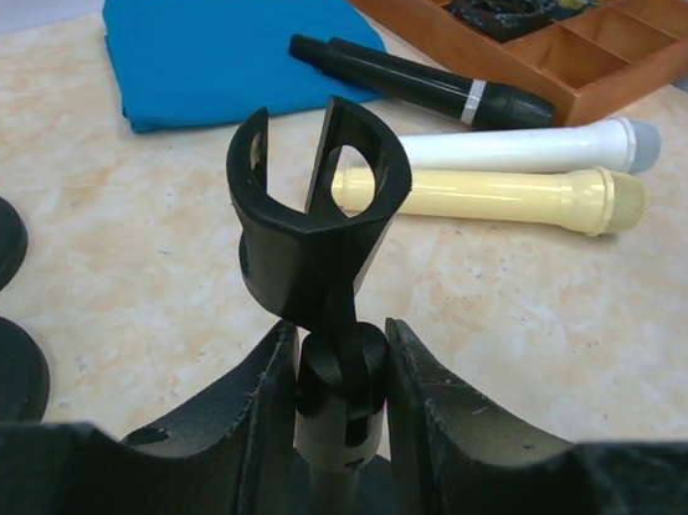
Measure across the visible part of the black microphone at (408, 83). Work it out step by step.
Real span: about 23.5 cm
Endpoints: (290, 51), (552, 124)
Span in pixels = sqrt((552 - 290)^2 + (124 - 51)^2) = 272 px
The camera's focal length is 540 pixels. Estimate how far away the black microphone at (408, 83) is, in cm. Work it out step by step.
Depth = focal length * real span / span in pixels = 540 * 23.5 / 272 = 46.7 cm
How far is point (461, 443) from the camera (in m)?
0.072
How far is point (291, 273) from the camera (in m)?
0.121
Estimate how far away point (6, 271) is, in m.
0.336
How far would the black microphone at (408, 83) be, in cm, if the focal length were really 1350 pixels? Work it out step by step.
Depth = focal length * real span / span in pixels = 1350 * 23.5 / 272 = 116.6 cm
